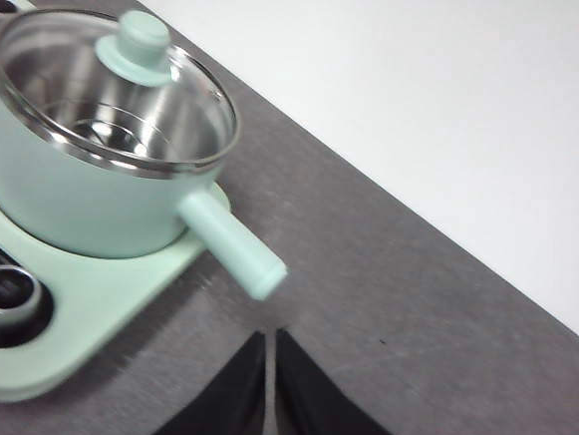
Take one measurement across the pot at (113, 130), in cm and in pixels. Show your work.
Actual span ~ 15.0 cm
Opposite edges: (113, 257), (168, 35)
Span in pixels = sqrt((168 - 113)**2 + (257 - 35)**2) = 229 px
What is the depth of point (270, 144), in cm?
63.4
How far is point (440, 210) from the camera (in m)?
0.698
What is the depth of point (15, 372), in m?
0.240
